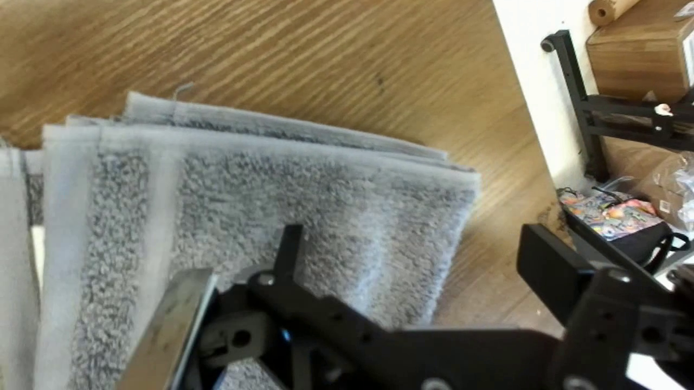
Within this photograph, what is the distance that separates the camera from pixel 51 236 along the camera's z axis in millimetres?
139

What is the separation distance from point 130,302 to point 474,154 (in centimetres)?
17.1

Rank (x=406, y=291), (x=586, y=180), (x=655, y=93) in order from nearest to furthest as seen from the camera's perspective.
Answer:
1. (x=406, y=291)
2. (x=655, y=93)
3. (x=586, y=180)

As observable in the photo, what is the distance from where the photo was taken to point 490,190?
0.22m

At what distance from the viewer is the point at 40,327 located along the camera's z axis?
146mm

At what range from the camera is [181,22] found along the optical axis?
0.450 ft

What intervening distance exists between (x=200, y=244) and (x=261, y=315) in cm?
6.6

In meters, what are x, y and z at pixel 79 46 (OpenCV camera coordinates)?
(-0.086, -0.049, 0.129)

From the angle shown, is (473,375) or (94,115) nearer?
(473,375)

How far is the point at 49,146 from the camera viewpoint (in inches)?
5.16

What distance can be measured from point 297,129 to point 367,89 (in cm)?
3.6

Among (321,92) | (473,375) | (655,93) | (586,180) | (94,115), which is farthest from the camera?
(586,180)

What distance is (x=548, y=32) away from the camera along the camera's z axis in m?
1.12

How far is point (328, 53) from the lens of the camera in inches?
6.33

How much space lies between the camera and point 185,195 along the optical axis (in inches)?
5.95

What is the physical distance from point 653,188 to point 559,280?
1388 mm

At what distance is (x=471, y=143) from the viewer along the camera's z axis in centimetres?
20.4

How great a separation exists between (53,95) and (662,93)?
1405 millimetres

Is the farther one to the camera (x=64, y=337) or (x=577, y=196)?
(x=577, y=196)

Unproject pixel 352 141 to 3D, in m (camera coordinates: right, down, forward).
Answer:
(0.002, -0.024, 0.171)

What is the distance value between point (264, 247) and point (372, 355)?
96mm

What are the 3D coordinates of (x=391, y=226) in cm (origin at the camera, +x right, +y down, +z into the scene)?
(2.1, 1.4, 18.3)
